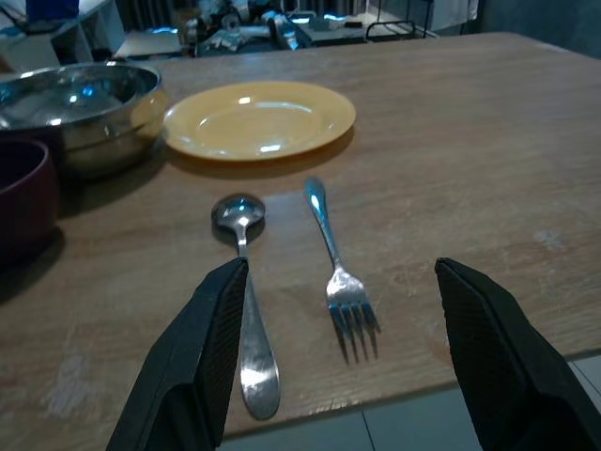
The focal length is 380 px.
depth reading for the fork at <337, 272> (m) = 0.240
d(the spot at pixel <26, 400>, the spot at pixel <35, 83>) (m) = 0.305
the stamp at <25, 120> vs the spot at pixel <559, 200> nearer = Can't see any stamp.
